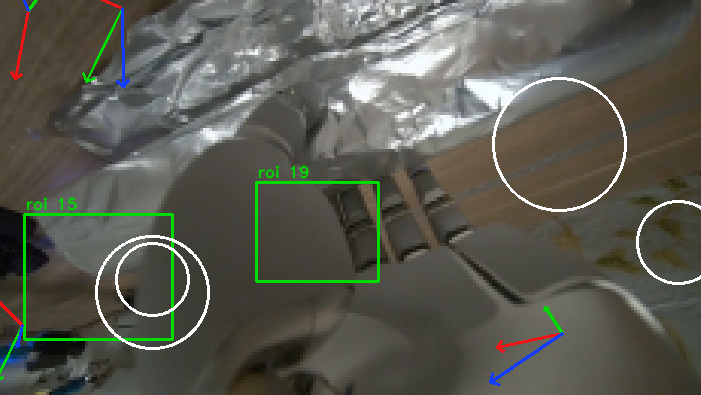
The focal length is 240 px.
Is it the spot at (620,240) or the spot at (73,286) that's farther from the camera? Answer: The spot at (620,240).
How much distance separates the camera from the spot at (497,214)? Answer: 41.2 cm.
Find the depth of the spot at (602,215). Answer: 43.2 cm.
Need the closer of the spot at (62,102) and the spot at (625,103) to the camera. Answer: The spot at (62,102).
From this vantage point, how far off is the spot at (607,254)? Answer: 40.2 cm.
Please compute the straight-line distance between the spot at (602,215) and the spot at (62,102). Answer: 68.2 cm.
